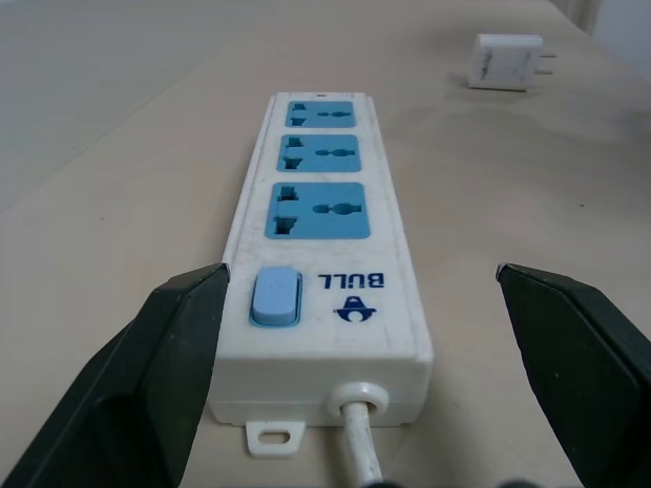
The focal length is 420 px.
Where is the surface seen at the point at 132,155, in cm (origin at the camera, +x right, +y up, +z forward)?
(-10.6, 4.9, 22.7)

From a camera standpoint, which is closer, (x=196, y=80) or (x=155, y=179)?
(x=155, y=179)

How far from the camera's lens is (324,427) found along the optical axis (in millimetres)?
116

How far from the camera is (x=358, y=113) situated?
7.97 inches

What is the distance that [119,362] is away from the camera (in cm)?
6.2

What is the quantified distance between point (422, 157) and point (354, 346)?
15.2 cm

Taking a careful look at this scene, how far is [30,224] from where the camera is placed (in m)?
0.181

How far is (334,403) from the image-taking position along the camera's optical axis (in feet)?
0.344

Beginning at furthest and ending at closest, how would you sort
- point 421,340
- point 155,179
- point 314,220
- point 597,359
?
point 155,179 → point 314,220 → point 421,340 → point 597,359

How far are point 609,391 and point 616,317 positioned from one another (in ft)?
0.044

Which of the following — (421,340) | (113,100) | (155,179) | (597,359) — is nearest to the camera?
(597,359)

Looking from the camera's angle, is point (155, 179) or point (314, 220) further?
point (155, 179)

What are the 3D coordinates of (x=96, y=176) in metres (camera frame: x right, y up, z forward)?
(-0.118, 0.035, 0.211)

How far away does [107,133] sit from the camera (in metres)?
0.250

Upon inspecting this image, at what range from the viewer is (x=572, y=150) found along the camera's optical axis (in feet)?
0.757

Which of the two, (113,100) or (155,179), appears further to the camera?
(113,100)

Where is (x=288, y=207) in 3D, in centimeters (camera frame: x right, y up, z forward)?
(-1.3, 1.3, 14.2)

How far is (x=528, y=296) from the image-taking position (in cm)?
8.9

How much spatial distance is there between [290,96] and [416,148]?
0.075 meters

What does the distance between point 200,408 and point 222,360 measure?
1.8 centimetres

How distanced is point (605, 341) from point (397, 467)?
6.4 centimetres

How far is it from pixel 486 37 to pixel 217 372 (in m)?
0.294

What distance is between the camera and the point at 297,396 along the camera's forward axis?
0.346 feet
